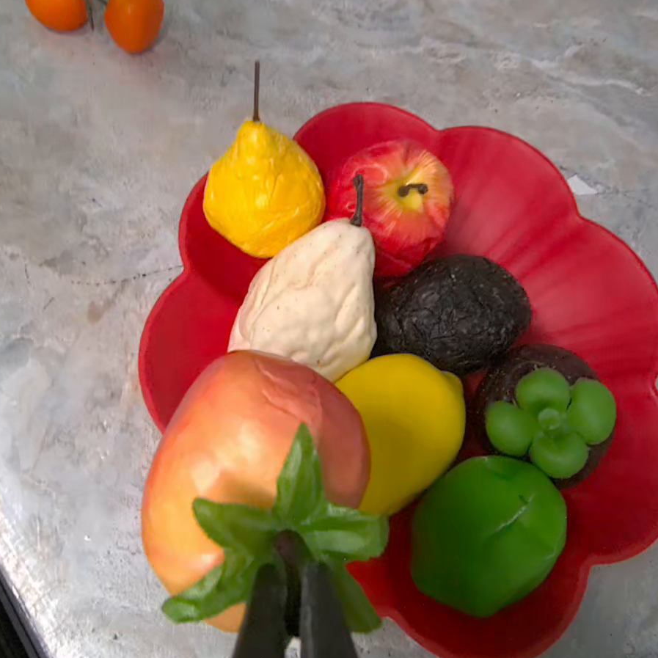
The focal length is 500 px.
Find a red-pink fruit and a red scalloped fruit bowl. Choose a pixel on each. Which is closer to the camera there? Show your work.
Red-pink fruit: at (406, 175), depth ≈ 23.9 cm
Red scalloped fruit bowl: at (596, 301), depth ≈ 26.4 cm
Depths: 23.9 < 26.4
Closer: red-pink fruit
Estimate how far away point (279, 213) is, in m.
0.22
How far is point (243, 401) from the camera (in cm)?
12.0
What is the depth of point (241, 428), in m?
0.12
